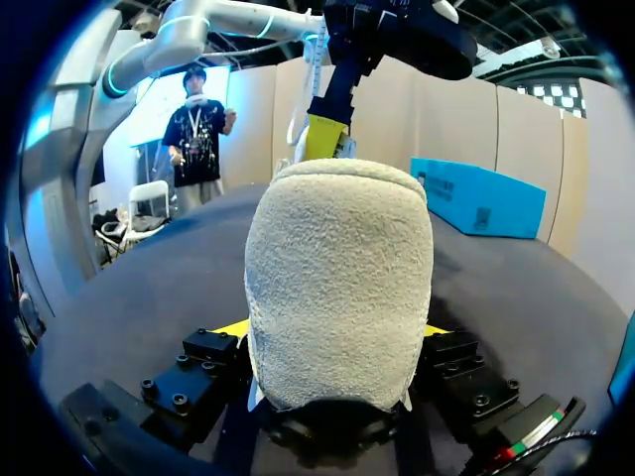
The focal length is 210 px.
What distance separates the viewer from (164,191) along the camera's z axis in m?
1.409

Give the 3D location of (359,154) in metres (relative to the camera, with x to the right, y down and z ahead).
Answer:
(0.225, -0.716, 1.548)

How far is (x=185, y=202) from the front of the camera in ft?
4.049

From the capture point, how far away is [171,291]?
0.567 feet

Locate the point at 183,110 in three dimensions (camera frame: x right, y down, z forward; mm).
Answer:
(-1043, -938, 961)

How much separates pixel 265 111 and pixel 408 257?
207.0 centimetres

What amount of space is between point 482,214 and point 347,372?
429 millimetres

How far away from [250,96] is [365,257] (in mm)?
2135

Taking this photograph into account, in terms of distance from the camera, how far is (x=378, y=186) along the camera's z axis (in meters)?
0.063

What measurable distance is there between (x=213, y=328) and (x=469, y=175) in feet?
1.530

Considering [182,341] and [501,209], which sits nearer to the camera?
[182,341]

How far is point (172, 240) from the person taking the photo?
0.945 feet

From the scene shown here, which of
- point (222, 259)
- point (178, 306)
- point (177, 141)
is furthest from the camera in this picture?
point (177, 141)

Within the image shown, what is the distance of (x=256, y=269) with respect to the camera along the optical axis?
0.067 m

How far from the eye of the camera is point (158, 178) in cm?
151.7

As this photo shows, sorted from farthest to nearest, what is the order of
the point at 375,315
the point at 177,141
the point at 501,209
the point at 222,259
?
the point at 177,141 → the point at 501,209 → the point at 222,259 → the point at 375,315

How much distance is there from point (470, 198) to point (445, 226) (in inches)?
3.35

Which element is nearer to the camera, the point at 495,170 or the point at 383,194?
the point at 383,194

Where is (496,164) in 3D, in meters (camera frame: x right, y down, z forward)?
(1.541, -0.746, 1.391)

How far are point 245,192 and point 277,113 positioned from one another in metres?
1.416

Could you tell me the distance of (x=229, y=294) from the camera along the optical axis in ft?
0.602

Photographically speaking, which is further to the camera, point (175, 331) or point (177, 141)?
point (177, 141)

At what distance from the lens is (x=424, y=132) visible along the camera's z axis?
1.529 metres
